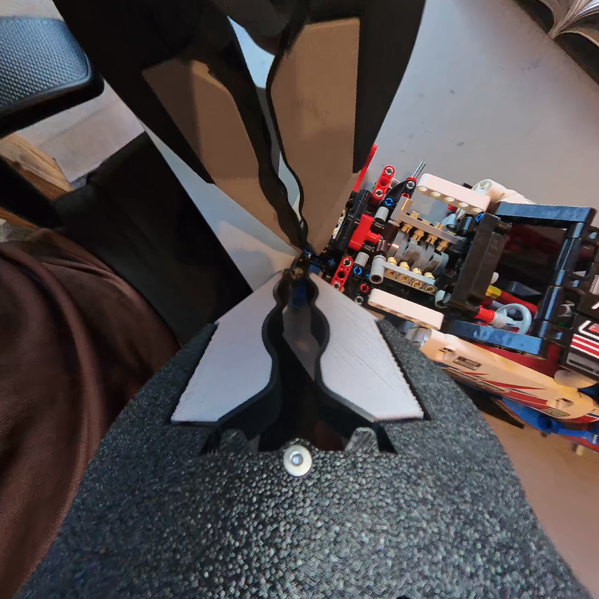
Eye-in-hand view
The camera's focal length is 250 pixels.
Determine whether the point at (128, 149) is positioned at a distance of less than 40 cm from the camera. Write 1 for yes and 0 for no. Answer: 1
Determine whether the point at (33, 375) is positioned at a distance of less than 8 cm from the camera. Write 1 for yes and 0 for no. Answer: 0
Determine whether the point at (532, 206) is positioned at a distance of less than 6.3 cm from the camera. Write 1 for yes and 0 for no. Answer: 0
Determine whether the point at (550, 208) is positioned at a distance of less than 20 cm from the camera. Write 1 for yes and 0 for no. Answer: 1
